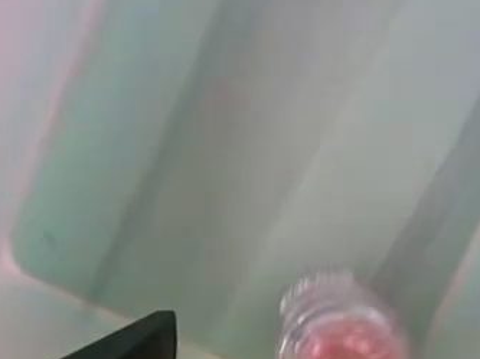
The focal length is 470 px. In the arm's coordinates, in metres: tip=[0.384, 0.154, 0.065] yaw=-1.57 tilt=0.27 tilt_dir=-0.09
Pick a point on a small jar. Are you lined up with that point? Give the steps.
Small jar: at (343, 351)
Going straight down, the gripper lands at: (336, 312)
Offset right in the picture ~ 0.001 m
Offset up in the picture ~ -0.010 m
Picture right, in the arm's axes = (cos(yaw), sin(yaw)) = (cos(-1.57), sin(-1.57)) = (0.001, -1.000)
Picture up, in the arm's axes = (-sin(yaw), cos(yaw)) = (1.000, 0.001)
Move = offset right * picture right + offset up * picture up = 0.001 * (0.001, -1.000) + (-0.010) * (1.000, 0.001) = (-0.010, -0.001) m
New position = tip + move = (0.384, 0.154) + (-0.010, -0.001) = (0.374, 0.153) m
Length of the move = sqrt((-0.010)**2 + (-0.001)**2) = 0.010 m
Lined up (within 0.02 m)? 0.010 < 0.02, so yes
